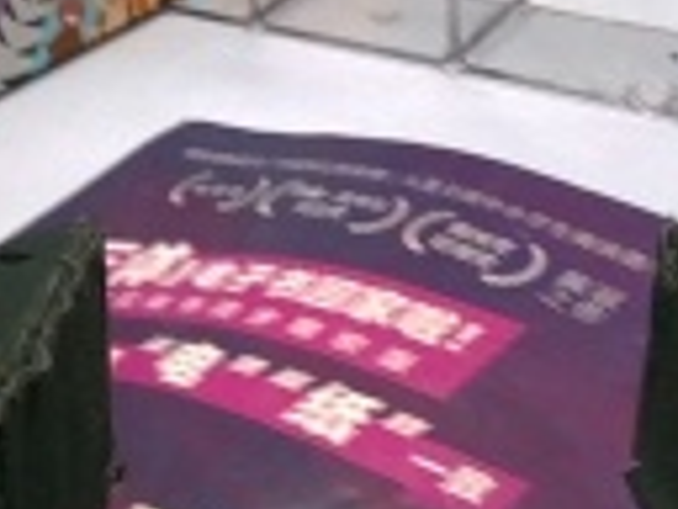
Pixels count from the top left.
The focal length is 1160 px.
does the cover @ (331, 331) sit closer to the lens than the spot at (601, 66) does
Yep.
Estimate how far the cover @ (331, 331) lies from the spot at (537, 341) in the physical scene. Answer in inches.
1.4 in.
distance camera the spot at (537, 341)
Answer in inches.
7.7 in.
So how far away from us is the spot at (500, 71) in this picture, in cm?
35.8 cm.
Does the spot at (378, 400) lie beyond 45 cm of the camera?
Nope.
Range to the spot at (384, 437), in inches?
7.1 in.
